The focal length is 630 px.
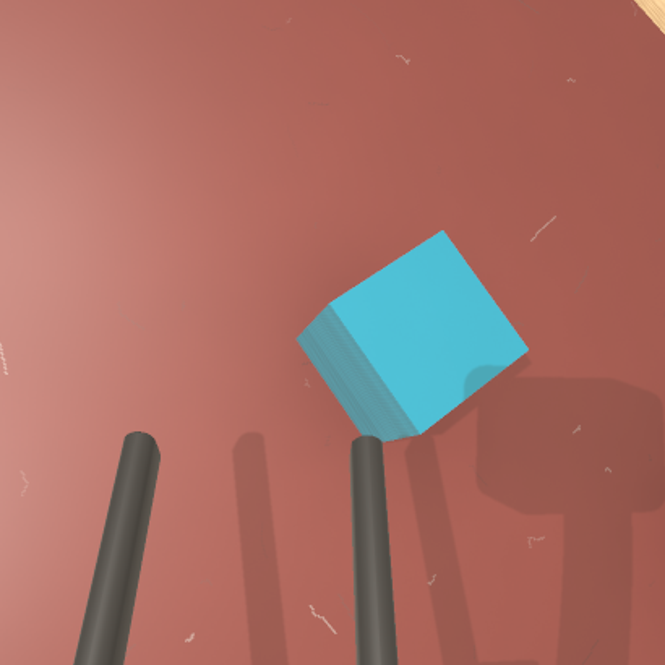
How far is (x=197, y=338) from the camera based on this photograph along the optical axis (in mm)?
178

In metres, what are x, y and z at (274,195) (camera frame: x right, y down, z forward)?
(-0.018, -0.043, 0.195)

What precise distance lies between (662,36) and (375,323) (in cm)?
19.9

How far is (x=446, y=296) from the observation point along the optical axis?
0.522 feet

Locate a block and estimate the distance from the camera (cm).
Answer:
(411,341), 15.3 cm

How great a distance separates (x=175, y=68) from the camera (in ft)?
0.64

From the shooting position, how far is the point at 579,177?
22.9 centimetres

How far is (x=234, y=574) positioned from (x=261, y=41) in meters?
0.17

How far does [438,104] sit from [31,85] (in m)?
0.13

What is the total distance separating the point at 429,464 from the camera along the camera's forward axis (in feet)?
0.61

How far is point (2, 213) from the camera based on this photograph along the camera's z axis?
0.561ft

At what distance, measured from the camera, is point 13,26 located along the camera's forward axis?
0.18 metres

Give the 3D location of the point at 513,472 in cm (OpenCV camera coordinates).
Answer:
(5.5, 4.3, 19.4)

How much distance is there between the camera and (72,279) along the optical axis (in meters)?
0.17
